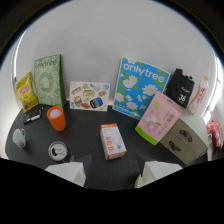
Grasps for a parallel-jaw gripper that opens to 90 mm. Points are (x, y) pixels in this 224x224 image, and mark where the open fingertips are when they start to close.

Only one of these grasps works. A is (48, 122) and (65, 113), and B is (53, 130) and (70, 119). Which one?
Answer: A

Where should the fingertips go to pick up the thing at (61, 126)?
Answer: [[48, 122], [66, 114]]

